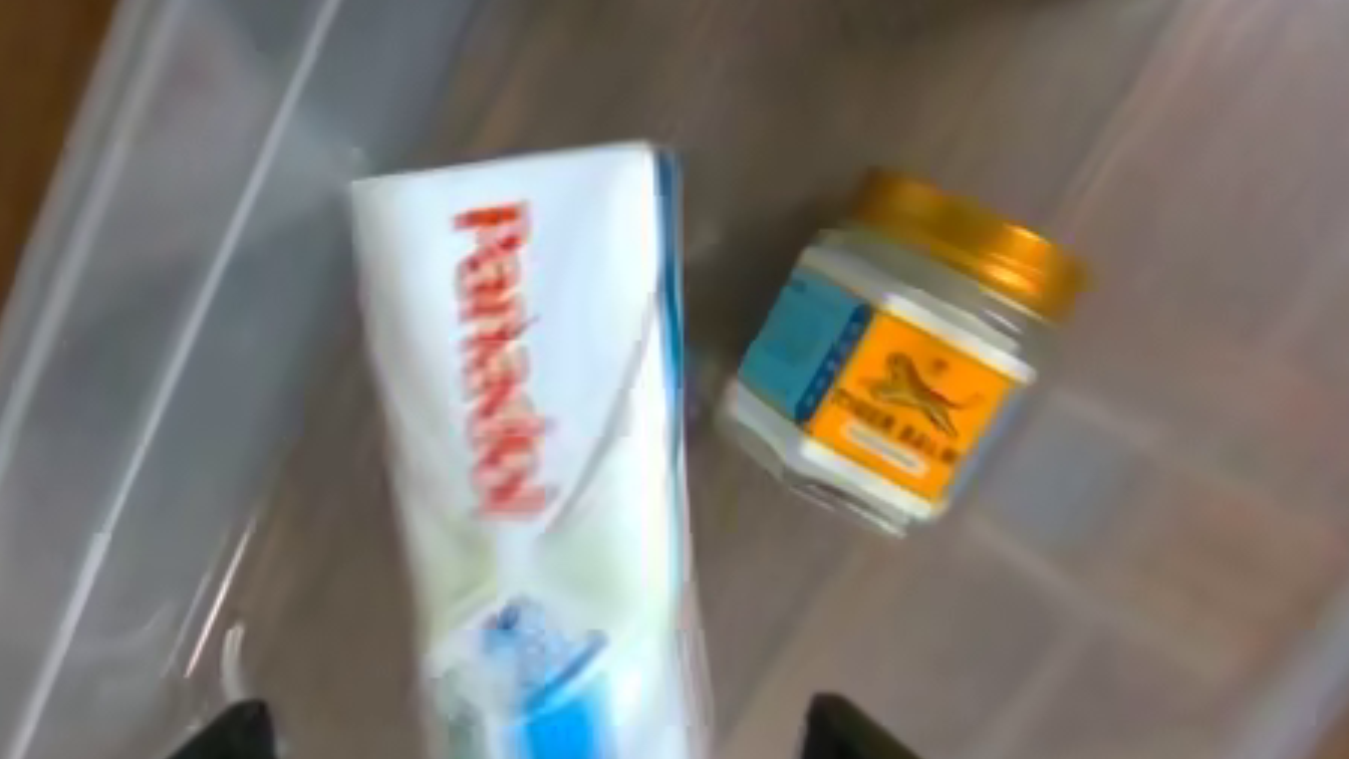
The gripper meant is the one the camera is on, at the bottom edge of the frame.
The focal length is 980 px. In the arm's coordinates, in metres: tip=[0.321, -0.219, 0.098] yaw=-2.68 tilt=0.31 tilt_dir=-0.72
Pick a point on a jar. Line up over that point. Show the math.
Jar: at (889, 368)
Going straight down, the gripper lands at: (590, 551)
Gap right in the picture ≈ 0.044 m
Gap up in the picture ≈ 0.031 m
Picture right, in the arm's axes = (cos(yaw), sin(yaw)) = (cos(-2.68), sin(-2.68)) = (-0.895, -0.445)
Picture up, in the arm's axes = (-sin(yaw), cos(yaw)) = (0.445, -0.895)
Move = gap right × picture right + gap up × picture up = 0.044 × (-0.895, -0.445) + 0.031 × (0.445, -0.895) = (-0.026, -0.047) m
Target = tip + move = (0.321, -0.219) + (-0.026, -0.047) = (0.295, -0.266) m
Length of the move = √((-0.026)² + (-0.047)²) = 0.054 m
Lined up before the move (within 0.02 m)? 0.054 ≥ 0.02, so no
